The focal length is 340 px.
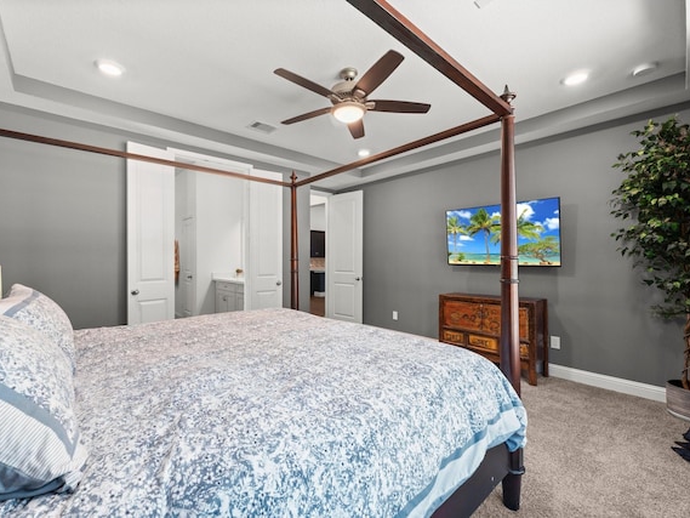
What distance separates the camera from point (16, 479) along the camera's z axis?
0.60m

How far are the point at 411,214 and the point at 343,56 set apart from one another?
2.71 m

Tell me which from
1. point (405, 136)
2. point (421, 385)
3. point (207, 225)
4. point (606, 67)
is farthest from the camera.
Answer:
point (207, 225)

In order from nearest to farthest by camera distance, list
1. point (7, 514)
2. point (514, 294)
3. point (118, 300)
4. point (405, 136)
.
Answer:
point (7, 514), point (514, 294), point (118, 300), point (405, 136)

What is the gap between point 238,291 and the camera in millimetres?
4628

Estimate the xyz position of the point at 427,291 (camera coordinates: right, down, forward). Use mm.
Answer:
(1081, 433, 4552)

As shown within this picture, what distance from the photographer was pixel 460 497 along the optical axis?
1255 millimetres

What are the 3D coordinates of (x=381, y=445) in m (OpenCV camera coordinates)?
(0.10, 0.51, 0.93)

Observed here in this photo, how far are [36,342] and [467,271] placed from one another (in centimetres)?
396

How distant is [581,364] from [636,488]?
1688 millimetres

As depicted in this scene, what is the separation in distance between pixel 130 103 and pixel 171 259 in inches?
55.9

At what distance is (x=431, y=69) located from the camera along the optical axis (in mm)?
2458

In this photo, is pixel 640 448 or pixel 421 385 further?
pixel 640 448

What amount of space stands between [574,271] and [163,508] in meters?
3.70

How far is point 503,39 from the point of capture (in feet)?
7.11

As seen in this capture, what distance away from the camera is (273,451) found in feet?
2.52

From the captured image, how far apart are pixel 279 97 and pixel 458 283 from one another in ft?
9.45

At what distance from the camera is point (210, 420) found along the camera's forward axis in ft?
2.79

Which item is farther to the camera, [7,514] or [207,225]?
[207,225]

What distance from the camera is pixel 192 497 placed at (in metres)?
0.65

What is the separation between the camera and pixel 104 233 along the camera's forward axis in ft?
10.0

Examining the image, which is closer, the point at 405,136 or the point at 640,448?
the point at 640,448

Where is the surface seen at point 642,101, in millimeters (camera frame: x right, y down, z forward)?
(2304, -1225, 2734)
